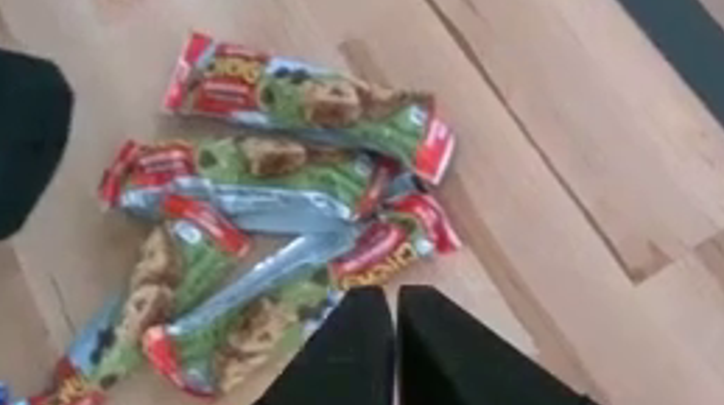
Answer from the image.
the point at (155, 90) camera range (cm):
41.8
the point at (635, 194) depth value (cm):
35.7
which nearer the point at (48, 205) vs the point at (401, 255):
point at (401, 255)
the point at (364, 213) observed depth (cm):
36.1
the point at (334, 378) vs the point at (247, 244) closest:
point at (334, 378)
